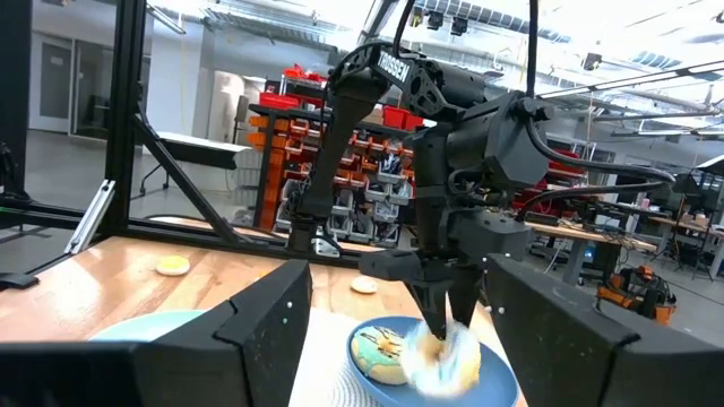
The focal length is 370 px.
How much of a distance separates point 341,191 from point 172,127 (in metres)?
3.50

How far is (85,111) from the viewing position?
4023 mm

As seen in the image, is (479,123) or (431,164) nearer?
(479,123)

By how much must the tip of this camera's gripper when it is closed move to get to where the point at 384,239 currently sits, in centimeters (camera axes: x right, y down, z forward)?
(13.3, 20.9, 238.0)

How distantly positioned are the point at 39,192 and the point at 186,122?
2211mm

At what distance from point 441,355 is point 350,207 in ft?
6.70

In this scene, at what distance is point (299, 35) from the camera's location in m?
4.81

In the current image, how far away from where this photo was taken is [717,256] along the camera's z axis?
13.411 feet

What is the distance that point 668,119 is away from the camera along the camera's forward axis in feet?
15.69

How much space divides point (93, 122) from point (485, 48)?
4717 millimetres

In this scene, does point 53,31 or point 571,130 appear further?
point 571,130

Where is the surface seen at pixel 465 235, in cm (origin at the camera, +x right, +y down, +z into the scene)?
(9.4, 2.7, 33.4)

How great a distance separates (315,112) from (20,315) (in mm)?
2150

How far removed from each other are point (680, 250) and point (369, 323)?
501.2 cm

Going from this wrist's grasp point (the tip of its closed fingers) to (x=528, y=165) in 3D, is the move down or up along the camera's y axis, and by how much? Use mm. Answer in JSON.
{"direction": "up", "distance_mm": 51}

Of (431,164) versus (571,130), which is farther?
(571,130)

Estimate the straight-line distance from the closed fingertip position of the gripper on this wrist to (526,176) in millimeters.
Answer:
221

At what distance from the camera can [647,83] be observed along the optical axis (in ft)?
14.80

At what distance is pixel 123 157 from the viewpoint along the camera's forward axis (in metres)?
0.68

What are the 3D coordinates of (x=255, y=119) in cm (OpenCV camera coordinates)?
(-78.2, -62.7, 264.4)

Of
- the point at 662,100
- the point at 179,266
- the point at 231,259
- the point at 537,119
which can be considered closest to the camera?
the point at 537,119

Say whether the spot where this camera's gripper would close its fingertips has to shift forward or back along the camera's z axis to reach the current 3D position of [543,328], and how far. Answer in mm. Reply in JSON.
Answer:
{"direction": "back", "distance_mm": 33}

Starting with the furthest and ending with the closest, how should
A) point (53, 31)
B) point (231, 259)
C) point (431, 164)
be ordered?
point (53, 31) > point (231, 259) > point (431, 164)

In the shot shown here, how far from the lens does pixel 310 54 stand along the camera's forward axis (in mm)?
4947

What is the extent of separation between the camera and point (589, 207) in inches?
119.80

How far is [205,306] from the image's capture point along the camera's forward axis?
0.51m

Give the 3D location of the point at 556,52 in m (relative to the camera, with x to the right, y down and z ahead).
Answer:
(2.414, -1.916, 4.532)
